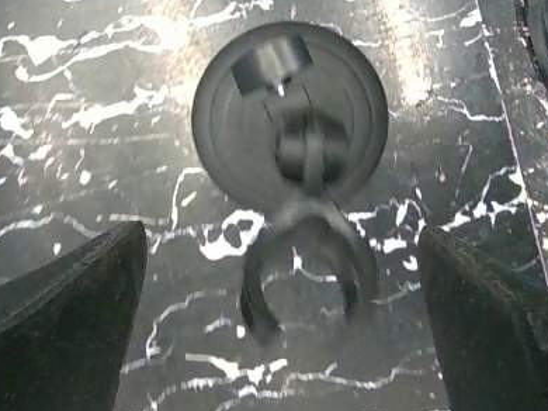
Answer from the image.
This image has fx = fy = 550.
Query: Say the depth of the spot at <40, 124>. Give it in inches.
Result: approx. 13.2 in
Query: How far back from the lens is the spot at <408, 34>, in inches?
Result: approx. 12.6 in
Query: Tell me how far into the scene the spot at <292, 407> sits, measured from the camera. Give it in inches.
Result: approx. 14.5 in
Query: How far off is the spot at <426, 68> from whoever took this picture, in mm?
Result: approx. 324 mm
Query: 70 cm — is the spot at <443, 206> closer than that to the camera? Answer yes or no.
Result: yes
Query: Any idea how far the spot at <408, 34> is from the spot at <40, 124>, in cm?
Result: approx. 22.8 cm
